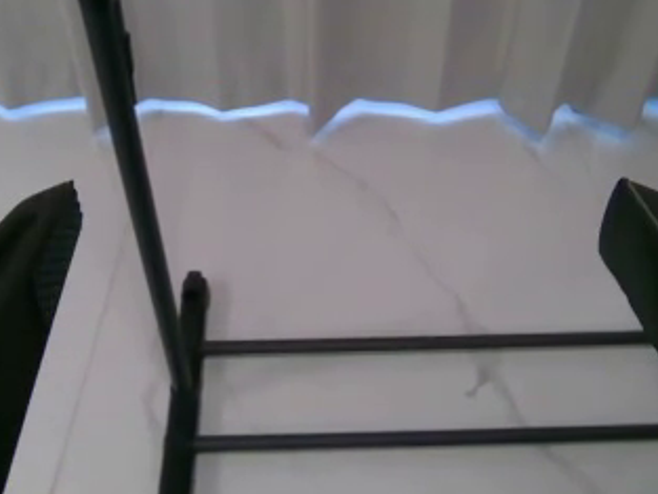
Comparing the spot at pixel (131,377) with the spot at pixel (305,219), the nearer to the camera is the spot at pixel (131,377).
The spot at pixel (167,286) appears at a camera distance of 665 millimetres.
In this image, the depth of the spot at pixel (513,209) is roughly 1174 millimetres.
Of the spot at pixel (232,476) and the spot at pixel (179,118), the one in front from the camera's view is the spot at pixel (232,476).
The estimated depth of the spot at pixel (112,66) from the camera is 480 millimetres.
